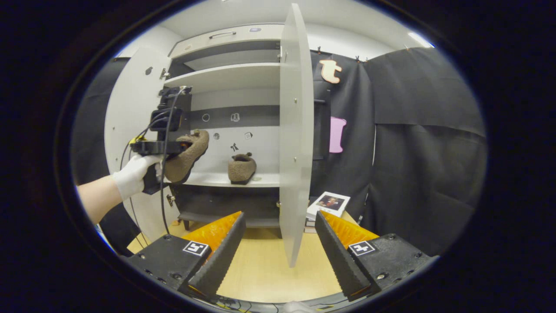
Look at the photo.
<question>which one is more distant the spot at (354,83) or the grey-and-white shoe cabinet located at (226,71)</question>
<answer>The spot at (354,83).</answer>
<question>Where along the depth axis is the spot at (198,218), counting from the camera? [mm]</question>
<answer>~466 millimetres.</answer>
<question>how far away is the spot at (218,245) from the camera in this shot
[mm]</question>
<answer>~76 millimetres.</answer>
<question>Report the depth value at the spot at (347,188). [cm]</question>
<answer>~105.2 centimetres.</answer>
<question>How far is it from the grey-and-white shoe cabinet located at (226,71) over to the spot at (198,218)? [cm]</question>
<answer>~67.3 centimetres.</answer>
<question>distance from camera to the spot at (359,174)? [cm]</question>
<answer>~101.9 centimetres.</answer>
